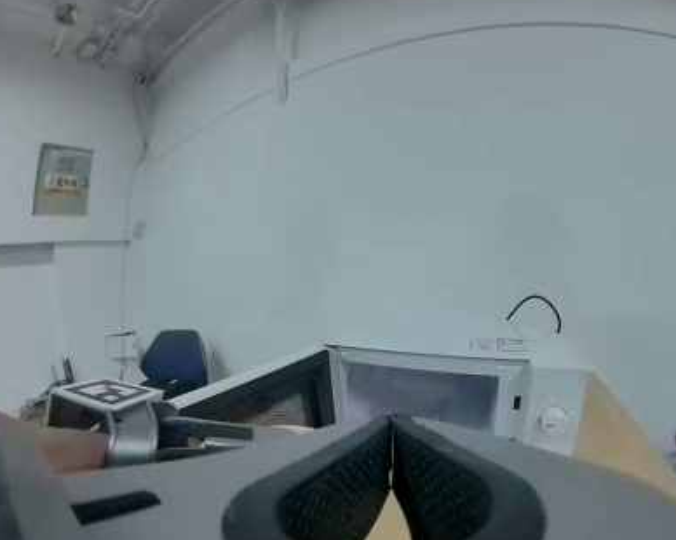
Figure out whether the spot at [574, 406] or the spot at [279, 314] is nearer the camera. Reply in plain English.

It's the spot at [574, 406].

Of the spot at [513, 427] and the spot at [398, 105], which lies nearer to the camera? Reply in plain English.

I'd say the spot at [513, 427].

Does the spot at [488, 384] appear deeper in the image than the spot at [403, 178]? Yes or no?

No

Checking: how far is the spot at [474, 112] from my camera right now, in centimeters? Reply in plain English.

The camera is 77 cm from the spot at [474, 112].

